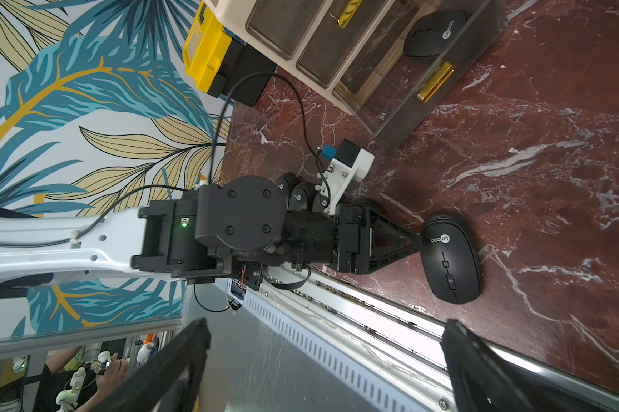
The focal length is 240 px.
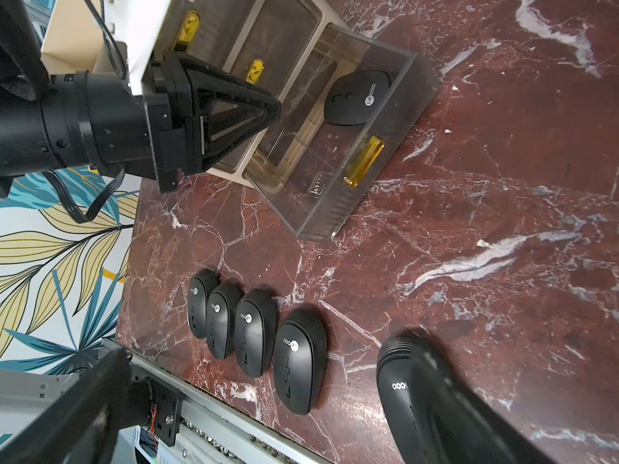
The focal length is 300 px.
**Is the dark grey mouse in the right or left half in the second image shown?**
left

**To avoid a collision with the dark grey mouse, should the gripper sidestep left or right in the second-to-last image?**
left

